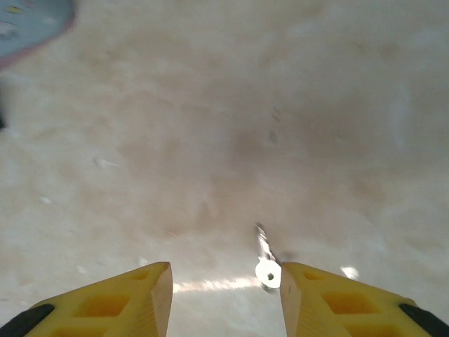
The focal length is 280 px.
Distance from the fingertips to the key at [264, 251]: 8.9 centimetres.
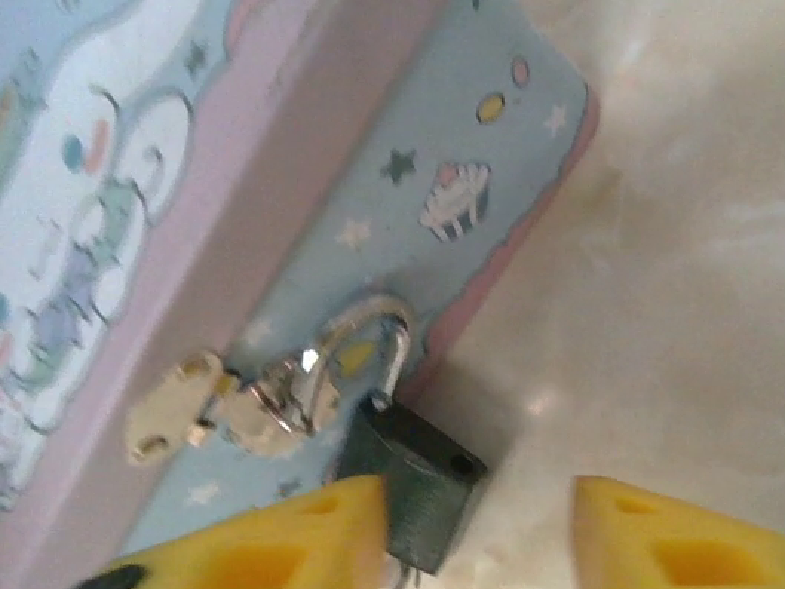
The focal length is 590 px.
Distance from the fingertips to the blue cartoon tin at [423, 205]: 5.1 centimetres.
